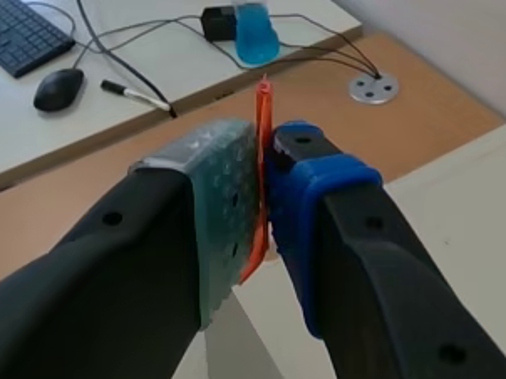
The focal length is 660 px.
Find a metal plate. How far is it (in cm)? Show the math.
Position in the image: (371, 91)
Edge pixels: (349, 89), (397, 89)
Span in pixels = 397 - 349 = 48 px
Actual span ~ 7.2 cm
Depth = focal length * actual span / span in pixels = 660 * 7.2 / 48 = 99.0 cm
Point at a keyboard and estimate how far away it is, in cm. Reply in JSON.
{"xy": [20, 41], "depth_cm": 111.9}
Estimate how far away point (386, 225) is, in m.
0.093
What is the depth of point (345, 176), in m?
0.104
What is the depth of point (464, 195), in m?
0.514
